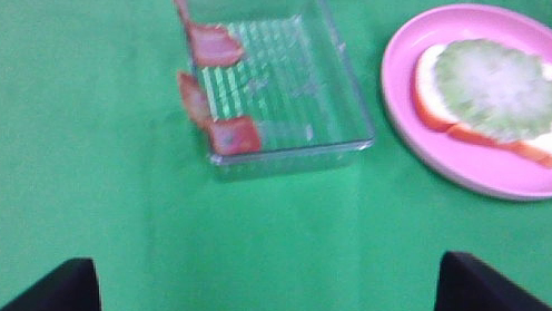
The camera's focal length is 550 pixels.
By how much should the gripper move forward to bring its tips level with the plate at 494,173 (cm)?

about 33.5 centimeters

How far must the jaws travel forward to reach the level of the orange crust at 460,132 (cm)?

about 35.2 centimeters

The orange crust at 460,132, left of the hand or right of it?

right

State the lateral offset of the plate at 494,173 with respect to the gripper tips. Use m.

right 0.203 meters

